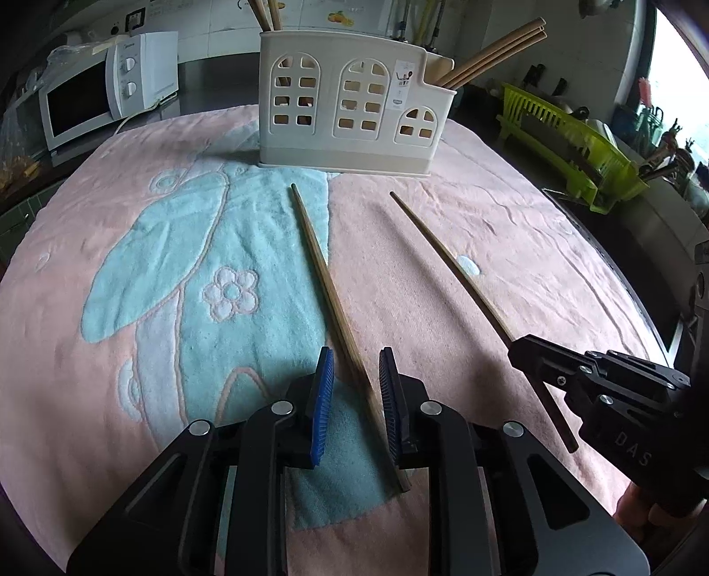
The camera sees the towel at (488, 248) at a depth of 8.7 inches.
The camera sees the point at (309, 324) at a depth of 5.8 inches.
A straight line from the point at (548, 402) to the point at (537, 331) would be 2.5 inches long.
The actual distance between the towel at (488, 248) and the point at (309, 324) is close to 6.6 inches.
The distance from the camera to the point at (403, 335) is 6.0 inches.
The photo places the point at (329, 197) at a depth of 9.0 inches.
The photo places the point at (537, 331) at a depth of 6.7 inches.
